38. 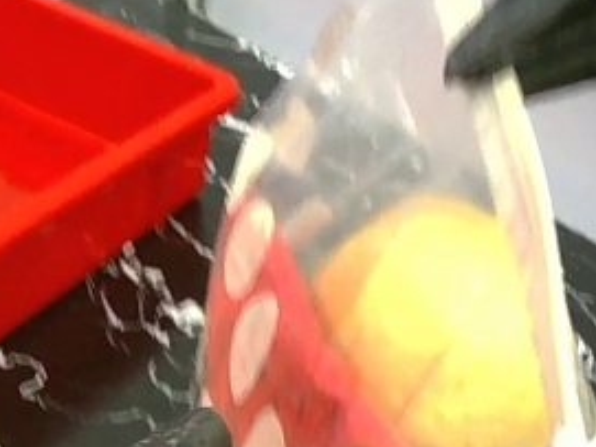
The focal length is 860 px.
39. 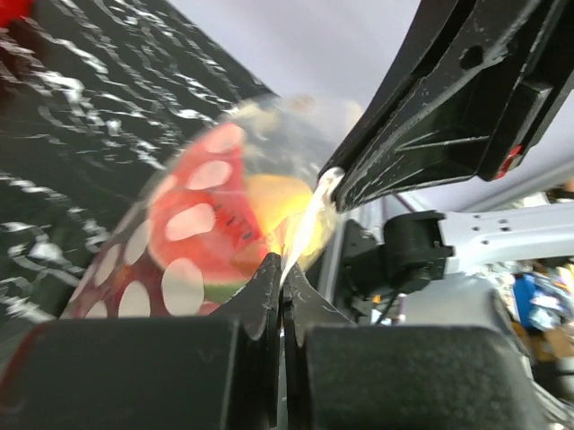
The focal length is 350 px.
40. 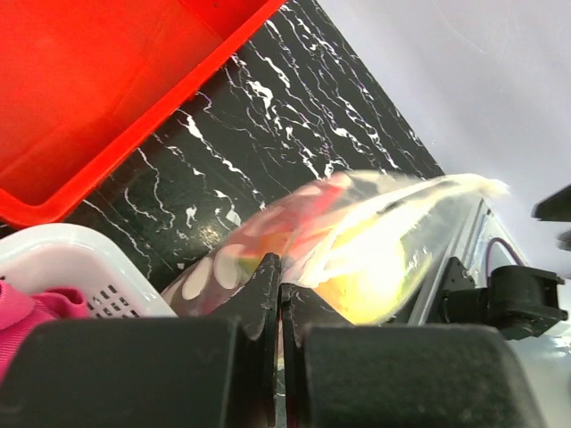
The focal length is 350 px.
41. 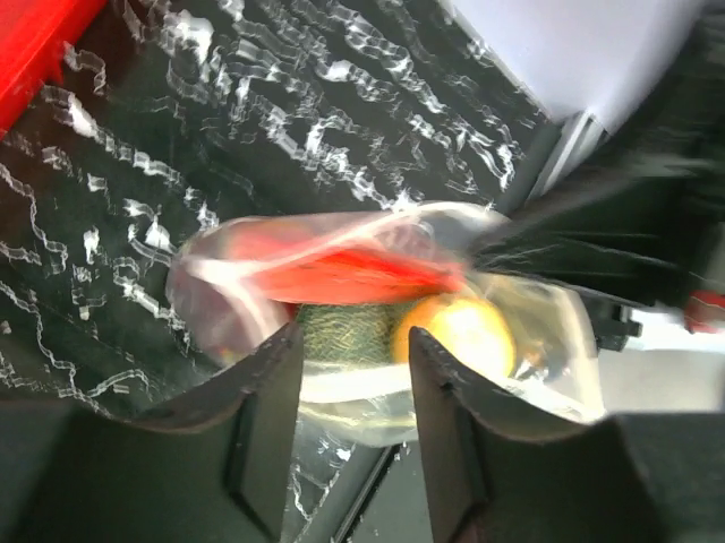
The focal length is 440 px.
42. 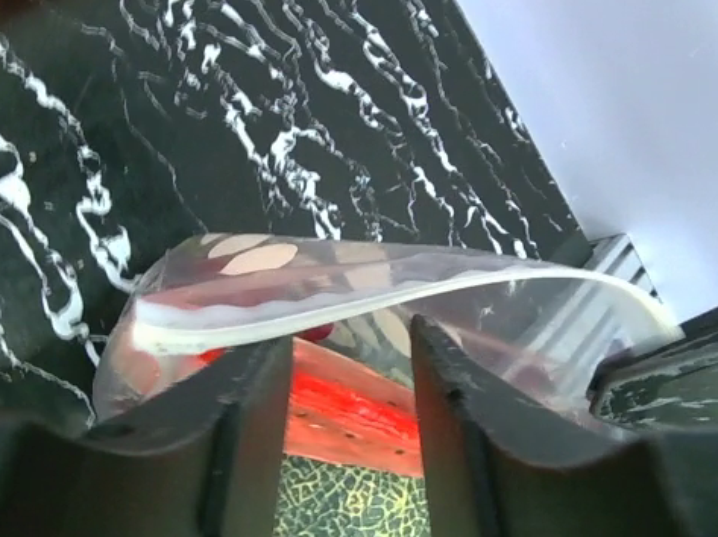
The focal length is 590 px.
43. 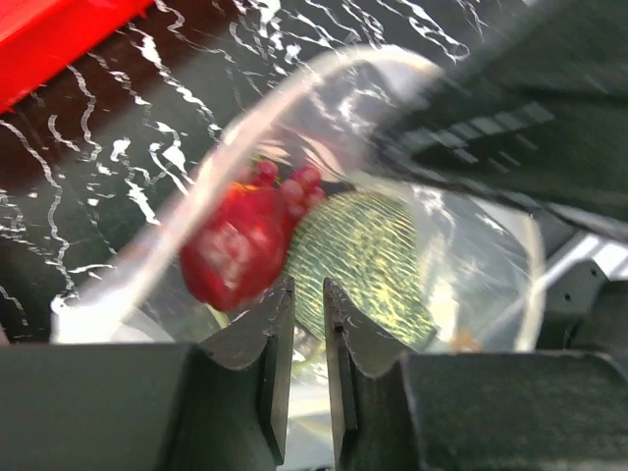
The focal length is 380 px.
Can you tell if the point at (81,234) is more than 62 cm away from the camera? no
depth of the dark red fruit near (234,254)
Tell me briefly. It's roughly 23.2 cm from the lens.
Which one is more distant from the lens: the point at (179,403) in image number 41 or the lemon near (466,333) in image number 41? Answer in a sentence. The farther one is the lemon near (466,333) in image number 41.
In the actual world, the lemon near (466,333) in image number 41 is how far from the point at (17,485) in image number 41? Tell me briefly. ~22.6 cm
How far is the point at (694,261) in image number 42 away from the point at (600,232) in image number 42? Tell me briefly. Estimated: 9.6 cm.
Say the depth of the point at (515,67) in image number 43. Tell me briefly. Somewhere near 6.7 cm.
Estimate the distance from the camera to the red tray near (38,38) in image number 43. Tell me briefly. It's 29.8 cm away.
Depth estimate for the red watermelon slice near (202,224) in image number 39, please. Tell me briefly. Its depth is about 19.3 cm.
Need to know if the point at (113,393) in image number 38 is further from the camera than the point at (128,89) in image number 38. no
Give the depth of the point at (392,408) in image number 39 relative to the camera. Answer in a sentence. The point at (392,408) in image number 39 sits about 3.0 cm away.
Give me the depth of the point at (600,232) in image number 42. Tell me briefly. Estimated at 64.1 cm.
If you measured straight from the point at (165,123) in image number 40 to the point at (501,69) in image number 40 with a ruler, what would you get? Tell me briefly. Straight line: 55.0 cm.
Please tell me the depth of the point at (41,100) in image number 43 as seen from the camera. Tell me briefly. The depth is 34.0 cm.
